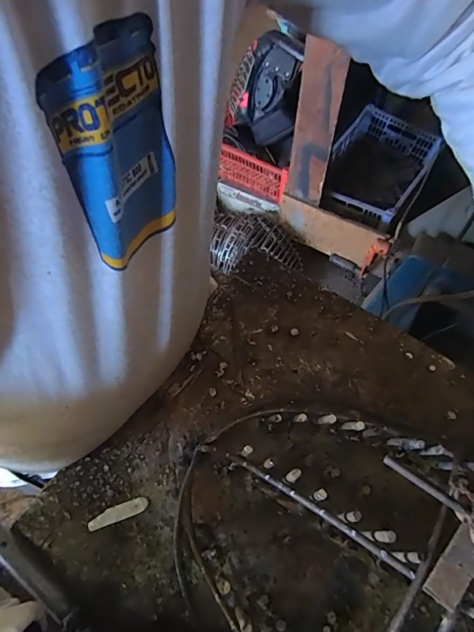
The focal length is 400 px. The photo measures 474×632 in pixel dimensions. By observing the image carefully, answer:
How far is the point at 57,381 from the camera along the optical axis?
0.253 metres

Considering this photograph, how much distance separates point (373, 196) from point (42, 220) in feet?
5.287

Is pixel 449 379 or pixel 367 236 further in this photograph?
pixel 367 236

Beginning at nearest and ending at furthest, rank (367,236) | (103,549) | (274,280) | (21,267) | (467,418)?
(21,267)
(103,549)
(467,418)
(274,280)
(367,236)

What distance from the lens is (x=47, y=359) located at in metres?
0.242

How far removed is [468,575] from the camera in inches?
7.75

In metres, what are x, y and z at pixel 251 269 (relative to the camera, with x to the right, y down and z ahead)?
(0.016, -0.048, 0.429)

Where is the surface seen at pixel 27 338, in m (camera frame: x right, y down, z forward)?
(-0.121, 0.014, 0.231)

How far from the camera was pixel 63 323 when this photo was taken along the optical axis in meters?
0.226

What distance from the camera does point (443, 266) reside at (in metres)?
1.032

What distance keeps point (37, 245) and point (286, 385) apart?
249mm

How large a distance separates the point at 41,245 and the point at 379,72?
251 millimetres

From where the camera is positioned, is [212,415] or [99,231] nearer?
[99,231]

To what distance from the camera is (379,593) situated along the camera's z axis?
299mm

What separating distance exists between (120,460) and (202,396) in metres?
0.090

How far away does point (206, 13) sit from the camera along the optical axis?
18.2 centimetres

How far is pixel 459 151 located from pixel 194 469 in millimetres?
307

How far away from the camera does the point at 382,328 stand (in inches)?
15.64

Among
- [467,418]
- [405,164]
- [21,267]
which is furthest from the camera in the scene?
[405,164]

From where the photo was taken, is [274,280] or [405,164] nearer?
[274,280]

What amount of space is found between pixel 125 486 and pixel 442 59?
371mm

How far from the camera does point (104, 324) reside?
24.0cm

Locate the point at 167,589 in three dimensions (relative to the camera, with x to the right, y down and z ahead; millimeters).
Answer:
(-55, 214, 302)
